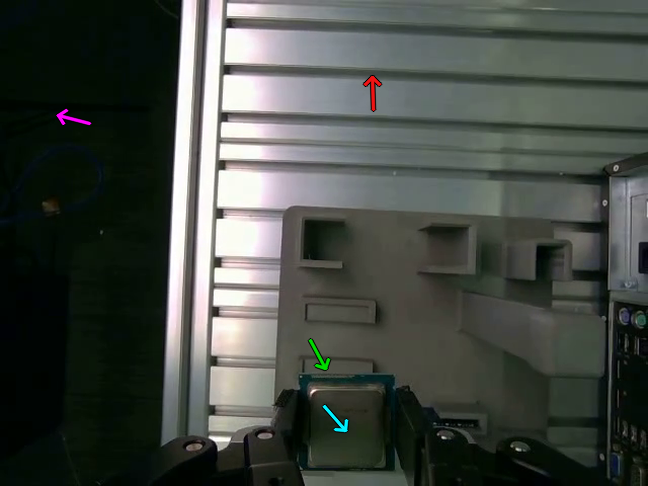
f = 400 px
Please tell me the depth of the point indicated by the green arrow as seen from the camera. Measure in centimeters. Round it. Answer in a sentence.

The point indicated by the green arrow has a depth from the camera of 31 cm.

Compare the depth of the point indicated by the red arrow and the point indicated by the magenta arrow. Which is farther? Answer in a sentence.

From the camera's viewpoint, the farther of the point indicated by the red arrow and the point indicated by the magenta arrow is the point indicated by the magenta arrow.

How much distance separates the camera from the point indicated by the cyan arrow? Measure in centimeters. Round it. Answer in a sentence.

The distance between the lens and the point indicated by the cyan arrow is 15 cm.

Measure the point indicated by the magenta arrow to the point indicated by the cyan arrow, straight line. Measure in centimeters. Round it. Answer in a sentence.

The straight-line distance between the point indicated by the magenta arrow and the point indicated by the cyan arrow is 140 cm.

